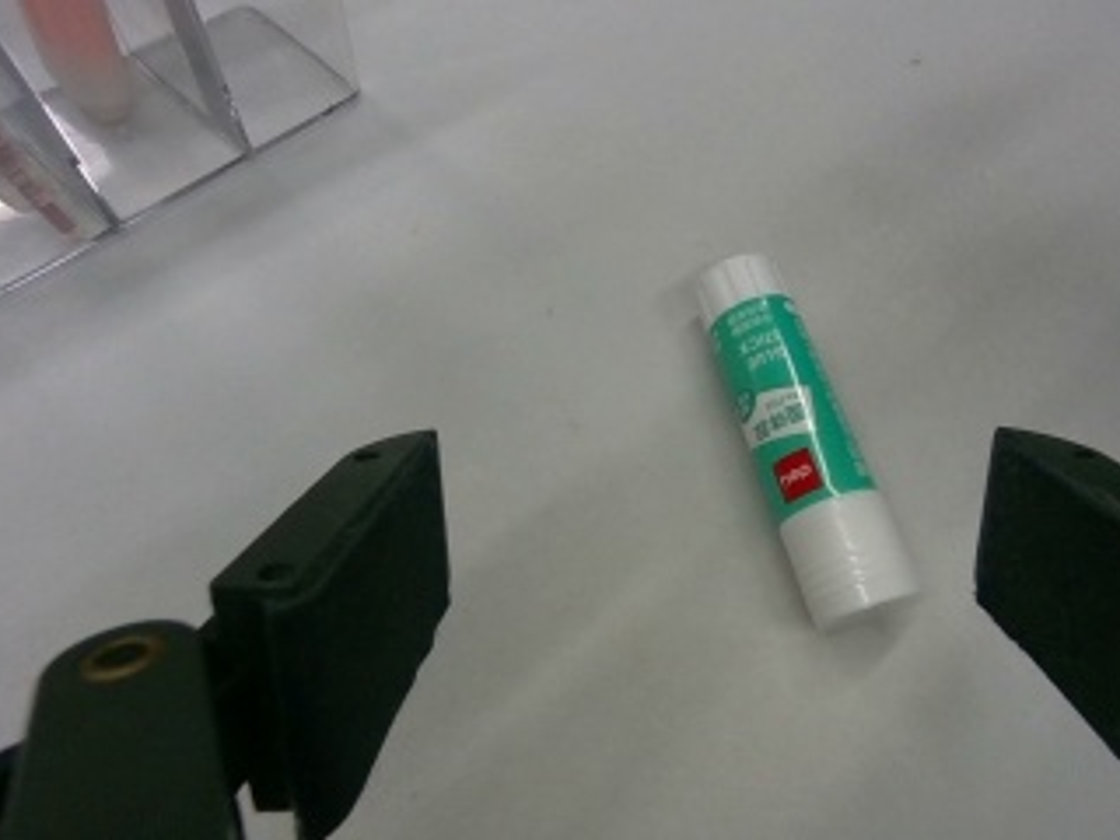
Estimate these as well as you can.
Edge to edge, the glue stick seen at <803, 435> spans 24 mm.
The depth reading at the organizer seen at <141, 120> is 190 mm.
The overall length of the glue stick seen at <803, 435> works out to 95 mm.
